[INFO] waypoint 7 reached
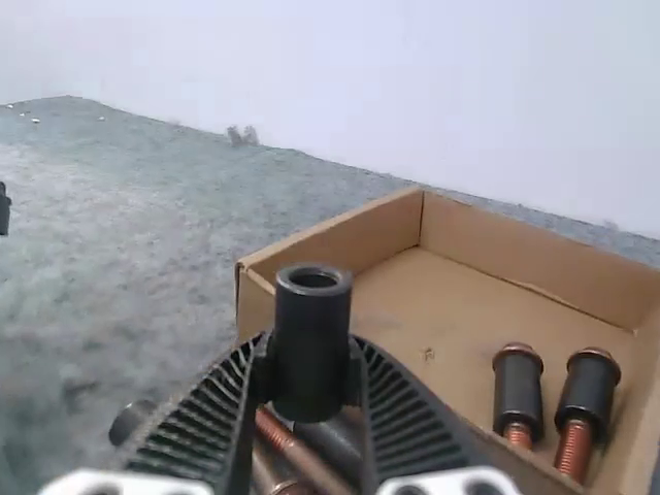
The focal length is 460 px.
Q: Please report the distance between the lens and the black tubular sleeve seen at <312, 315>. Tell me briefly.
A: About 10.5 centimeters from the camera.
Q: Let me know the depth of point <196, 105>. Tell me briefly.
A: Looks like 53.1 centimeters.
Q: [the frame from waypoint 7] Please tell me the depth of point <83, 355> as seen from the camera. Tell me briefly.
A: I'd estimate 20.3 centimeters.
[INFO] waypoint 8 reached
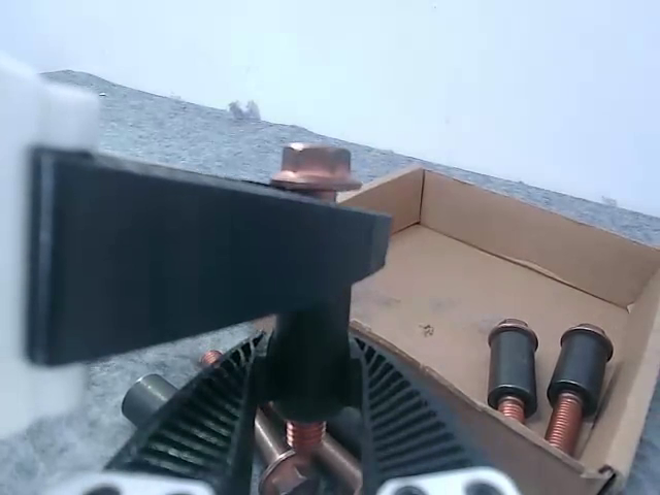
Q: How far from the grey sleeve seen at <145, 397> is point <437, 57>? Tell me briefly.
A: approx 34.9 centimeters
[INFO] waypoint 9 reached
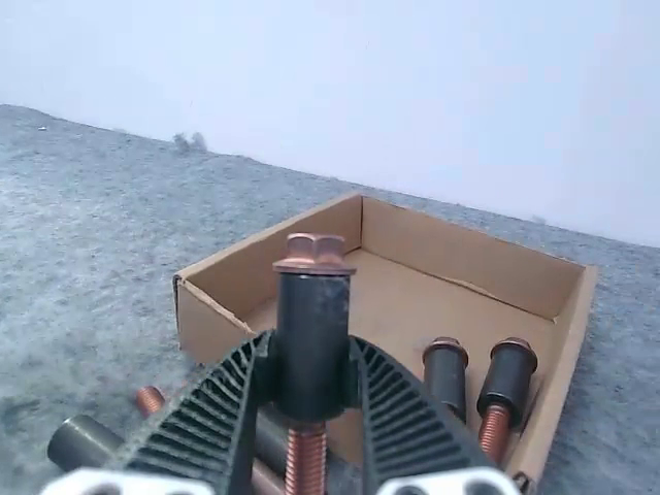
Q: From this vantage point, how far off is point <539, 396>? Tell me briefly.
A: About 18.9 centimeters from the camera.
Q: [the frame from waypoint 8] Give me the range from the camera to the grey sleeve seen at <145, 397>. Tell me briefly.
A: It's about 16.7 centimeters away.
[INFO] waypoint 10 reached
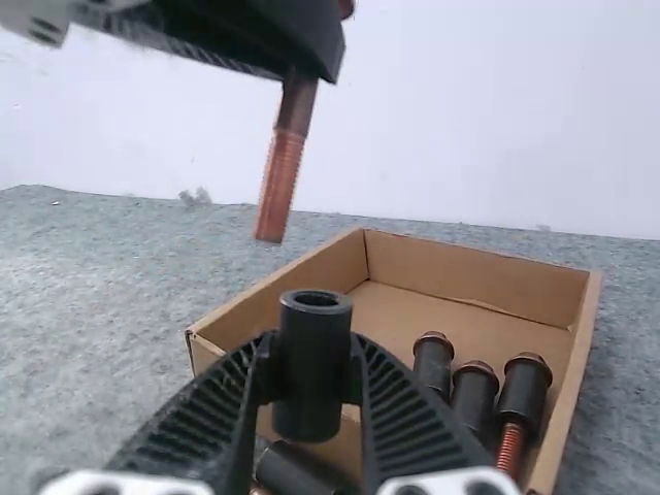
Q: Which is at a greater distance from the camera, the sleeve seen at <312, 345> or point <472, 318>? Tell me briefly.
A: Point <472, 318>, I'd say.
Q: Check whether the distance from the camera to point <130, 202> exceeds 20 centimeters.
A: Yep.
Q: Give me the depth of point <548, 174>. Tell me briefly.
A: 38.4 centimeters, roughly.
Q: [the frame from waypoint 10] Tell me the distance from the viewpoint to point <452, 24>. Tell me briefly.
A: Its depth is about 36.6 centimeters.
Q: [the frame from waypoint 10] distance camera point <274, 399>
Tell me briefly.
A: Roughly 11.9 centimeters from the viewpoint.
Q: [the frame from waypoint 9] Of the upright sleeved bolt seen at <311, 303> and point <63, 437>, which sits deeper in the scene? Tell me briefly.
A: That's point <63, 437>.
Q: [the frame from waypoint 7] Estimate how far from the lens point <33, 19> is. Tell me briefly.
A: I'd estimate 60.6 centimeters.
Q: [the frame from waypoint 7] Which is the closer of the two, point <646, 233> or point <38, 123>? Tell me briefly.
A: Point <646, 233> is nearer the lens.
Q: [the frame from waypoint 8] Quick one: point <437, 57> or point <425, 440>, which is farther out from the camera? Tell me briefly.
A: It's point <437, 57>.
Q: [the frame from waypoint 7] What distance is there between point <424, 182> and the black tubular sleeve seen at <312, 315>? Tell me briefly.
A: It's about 35.2 centimeters.
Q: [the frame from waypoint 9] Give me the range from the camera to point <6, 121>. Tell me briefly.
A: Approximately 54.3 centimeters.
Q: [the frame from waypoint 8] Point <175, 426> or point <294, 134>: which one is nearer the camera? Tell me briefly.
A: I'd say point <175, 426>.
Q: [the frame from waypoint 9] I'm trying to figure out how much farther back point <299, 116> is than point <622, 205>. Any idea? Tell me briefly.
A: By about 7.9 centimeters.
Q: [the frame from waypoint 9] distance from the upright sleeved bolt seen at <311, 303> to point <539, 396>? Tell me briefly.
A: My estimate is 12.6 centimeters.
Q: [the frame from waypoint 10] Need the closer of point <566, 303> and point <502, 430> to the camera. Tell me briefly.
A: Closer: point <502, 430>
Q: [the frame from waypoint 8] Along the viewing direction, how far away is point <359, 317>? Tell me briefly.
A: Depth: 23.3 centimeters.
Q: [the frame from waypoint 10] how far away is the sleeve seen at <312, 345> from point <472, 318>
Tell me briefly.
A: Just about 19.0 centimeters.
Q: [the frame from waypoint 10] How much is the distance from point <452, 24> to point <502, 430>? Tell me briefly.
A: It's about 30.6 centimeters.
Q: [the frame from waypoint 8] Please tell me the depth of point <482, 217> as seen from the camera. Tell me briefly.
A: Depth: 28.6 centimeters.
